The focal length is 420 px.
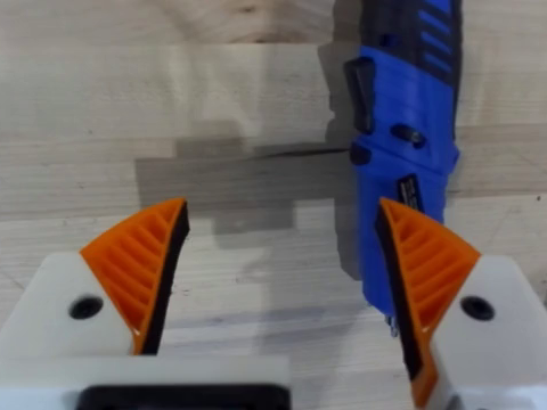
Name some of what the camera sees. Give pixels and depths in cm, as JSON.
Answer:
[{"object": "thick blue plastic screwdriver", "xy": [407, 125], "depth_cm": 19.2}]

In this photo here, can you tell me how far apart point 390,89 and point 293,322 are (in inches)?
6.44

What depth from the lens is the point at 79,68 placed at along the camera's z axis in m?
0.201

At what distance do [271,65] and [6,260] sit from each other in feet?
0.611

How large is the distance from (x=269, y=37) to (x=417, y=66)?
0.072 meters

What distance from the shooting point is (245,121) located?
0.219m

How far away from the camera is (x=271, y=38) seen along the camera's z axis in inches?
8.01

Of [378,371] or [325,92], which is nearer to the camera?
[325,92]

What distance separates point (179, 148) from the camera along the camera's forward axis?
22.2 cm

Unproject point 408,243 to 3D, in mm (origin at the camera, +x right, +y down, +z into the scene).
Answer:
(46, 13, 143)

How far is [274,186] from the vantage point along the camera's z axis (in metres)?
0.236

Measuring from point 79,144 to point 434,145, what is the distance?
17.8 cm

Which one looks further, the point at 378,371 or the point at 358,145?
the point at 378,371

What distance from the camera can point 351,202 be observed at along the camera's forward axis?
0.245m

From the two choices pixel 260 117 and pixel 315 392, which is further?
pixel 315 392

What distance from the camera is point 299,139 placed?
8.90 inches

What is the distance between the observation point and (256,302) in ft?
0.880

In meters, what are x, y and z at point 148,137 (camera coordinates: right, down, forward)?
(-0.065, -0.036, 0.218)
